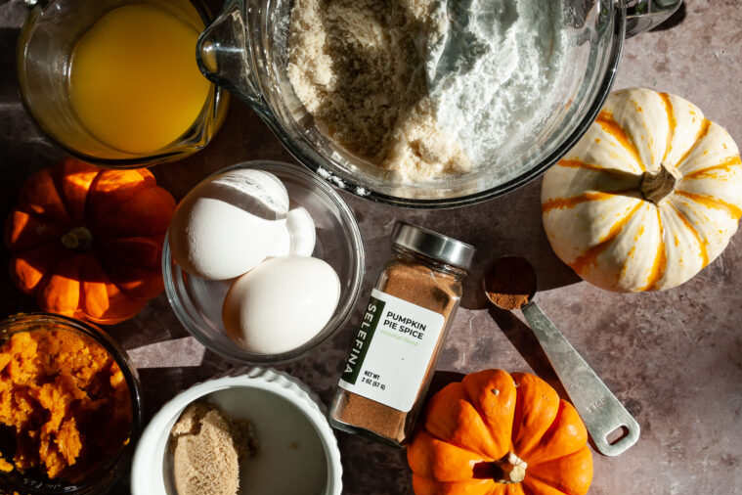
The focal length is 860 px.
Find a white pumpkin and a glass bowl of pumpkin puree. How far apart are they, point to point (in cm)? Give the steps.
White pumpkin: pixel (644, 194), depth ≈ 40.5 cm
Glass bowl of pumpkin puree: pixel (41, 413), depth ≈ 42.1 cm
Difference in the image plane ≈ 31.0 cm
Depth difference = 42.1 - 40.5 = 1.6 cm
Distance = √(difference in the image plane² + depth difference²) = √(31.0² + 1.6²) = 31.0 cm
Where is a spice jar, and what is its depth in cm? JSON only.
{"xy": [401, 337], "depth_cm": 40.9}
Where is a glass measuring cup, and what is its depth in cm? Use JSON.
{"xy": [69, 22], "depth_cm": 41.6}
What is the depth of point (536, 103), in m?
0.367
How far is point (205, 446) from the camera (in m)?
0.423
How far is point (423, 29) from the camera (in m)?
0.355
